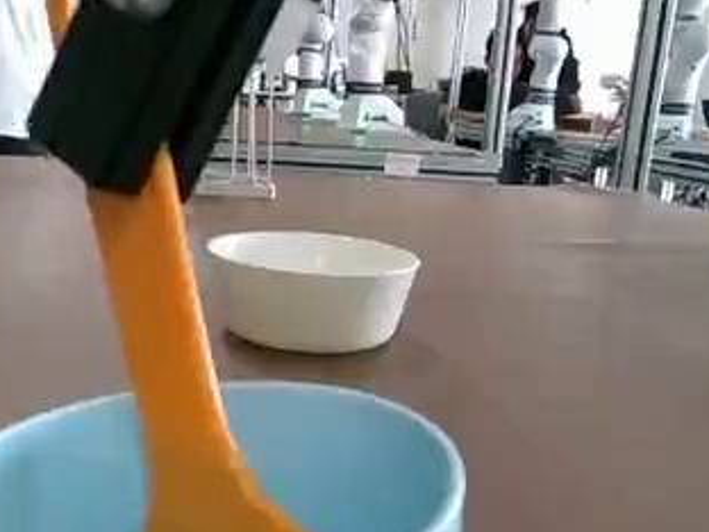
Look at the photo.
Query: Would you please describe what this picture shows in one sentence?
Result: A black gripper holds an orange utensil in a light blue container, with a white bowl on a brown table behind it and white robot arms in the background.
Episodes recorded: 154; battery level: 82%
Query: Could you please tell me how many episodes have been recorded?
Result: 154 episodes
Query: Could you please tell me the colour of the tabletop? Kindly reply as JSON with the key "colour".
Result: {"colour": "brown"}
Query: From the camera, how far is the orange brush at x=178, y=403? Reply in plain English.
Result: Roughly 12.7 centimeters.
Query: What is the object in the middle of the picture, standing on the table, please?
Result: A white bowl
